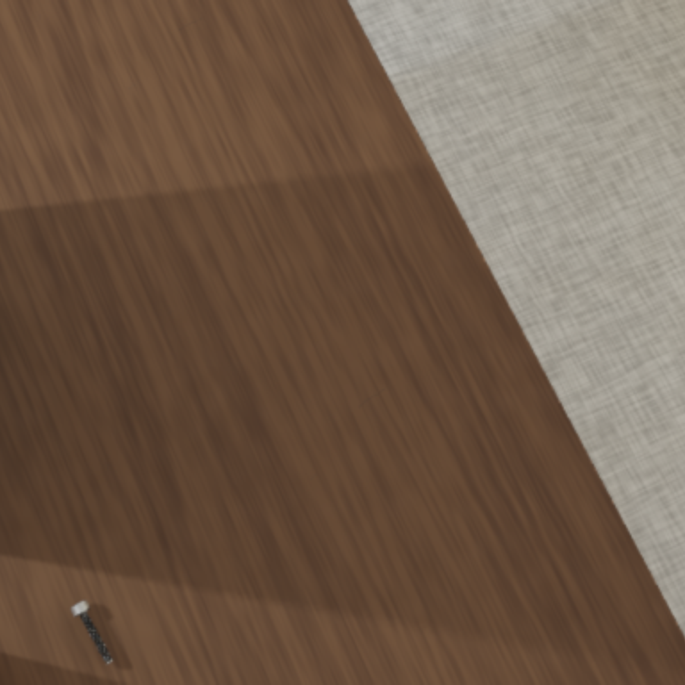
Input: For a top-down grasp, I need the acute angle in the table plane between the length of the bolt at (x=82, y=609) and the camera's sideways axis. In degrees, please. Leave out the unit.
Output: 58
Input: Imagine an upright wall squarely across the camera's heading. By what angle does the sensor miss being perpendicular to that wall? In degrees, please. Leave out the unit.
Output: 21
